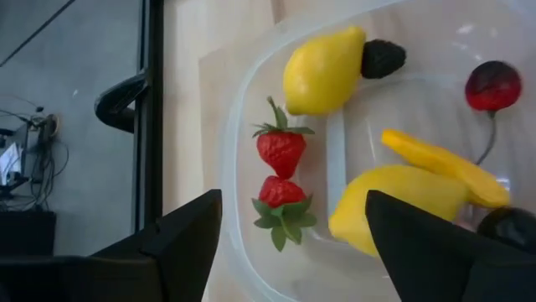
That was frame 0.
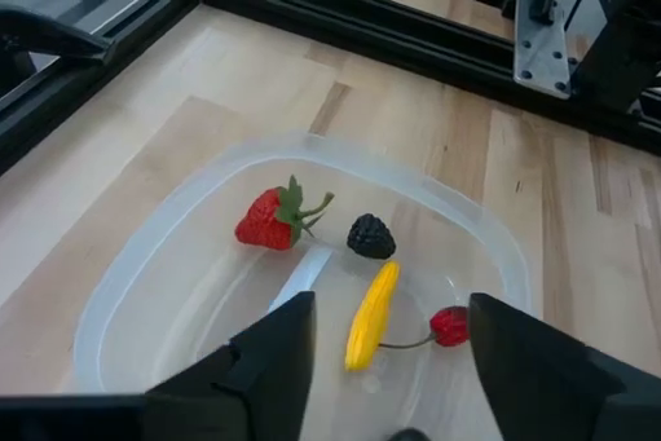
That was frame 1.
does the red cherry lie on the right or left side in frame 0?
right

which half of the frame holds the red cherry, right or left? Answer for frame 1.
right

